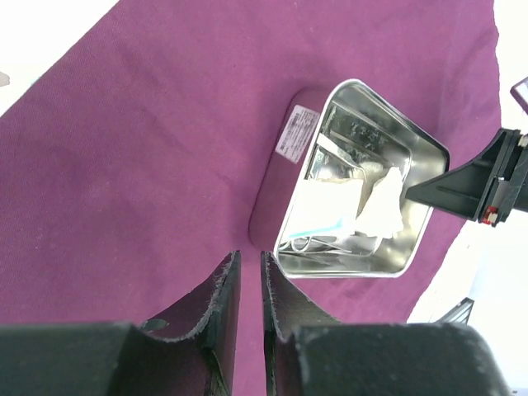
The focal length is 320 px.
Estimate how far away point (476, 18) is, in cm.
39.3
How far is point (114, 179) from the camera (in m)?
0.188
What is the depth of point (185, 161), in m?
0.213
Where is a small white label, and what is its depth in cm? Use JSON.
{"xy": [299, 128], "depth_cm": 23.8}
